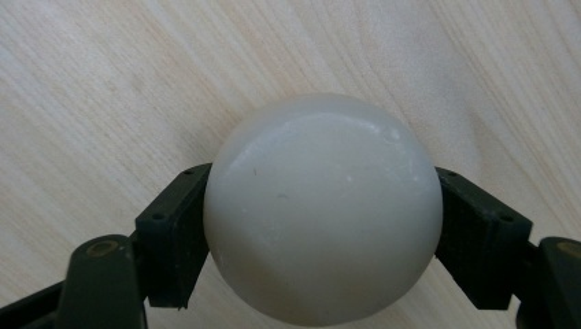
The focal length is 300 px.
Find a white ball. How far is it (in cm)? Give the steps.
Position in the image: (324, 206)
Endpoints: (204, 210), (441, 210)
Span in the image = 441 - 204 = 237 px
Real span ~ 6.2 cm
Distance = focal length * real span / span in the image = 300 * 6.2 / 237 = 7.8 cm
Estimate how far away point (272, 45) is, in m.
0.104
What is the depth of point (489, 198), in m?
0.074
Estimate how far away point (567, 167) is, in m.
0.121
